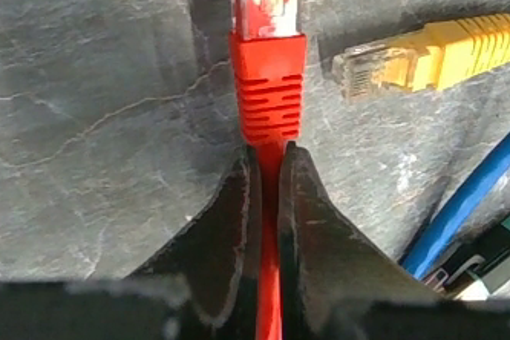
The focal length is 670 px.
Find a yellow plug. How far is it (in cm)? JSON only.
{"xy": [435, 55], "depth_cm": 14.5}
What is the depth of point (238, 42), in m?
0.123
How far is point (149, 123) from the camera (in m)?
0.141
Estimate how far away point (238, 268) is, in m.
0.083
